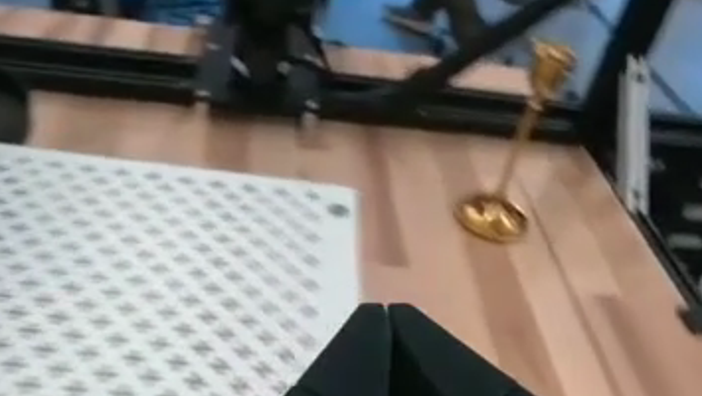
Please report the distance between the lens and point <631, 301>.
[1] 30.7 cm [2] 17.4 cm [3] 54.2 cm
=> 3
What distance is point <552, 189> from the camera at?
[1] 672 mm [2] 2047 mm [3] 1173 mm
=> 1
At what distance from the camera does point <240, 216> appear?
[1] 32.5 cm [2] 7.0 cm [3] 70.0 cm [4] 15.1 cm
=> 1
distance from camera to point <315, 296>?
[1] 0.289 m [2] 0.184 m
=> 1
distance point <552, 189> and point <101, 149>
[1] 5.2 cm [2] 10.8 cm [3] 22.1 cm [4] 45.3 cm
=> 4
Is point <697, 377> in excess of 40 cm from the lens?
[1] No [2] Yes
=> 2
